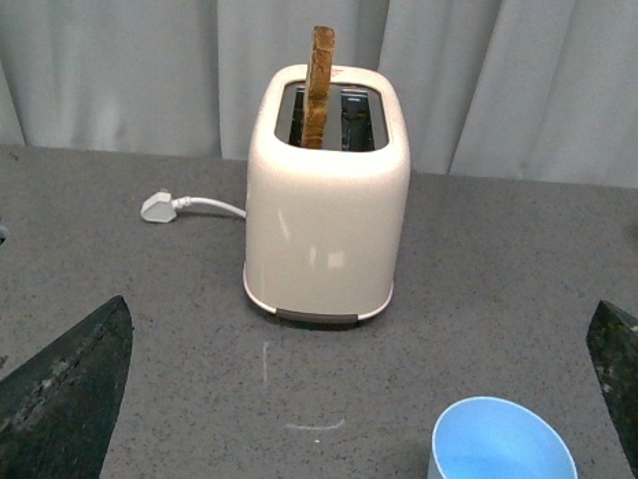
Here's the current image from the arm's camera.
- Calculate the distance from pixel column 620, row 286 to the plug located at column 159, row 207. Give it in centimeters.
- roughly 48.7 cm
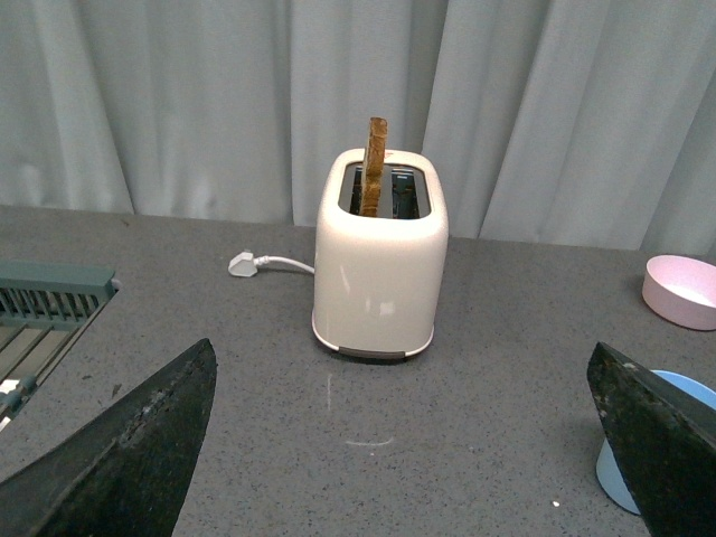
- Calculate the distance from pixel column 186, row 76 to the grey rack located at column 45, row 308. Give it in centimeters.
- roughly 37.4 cm
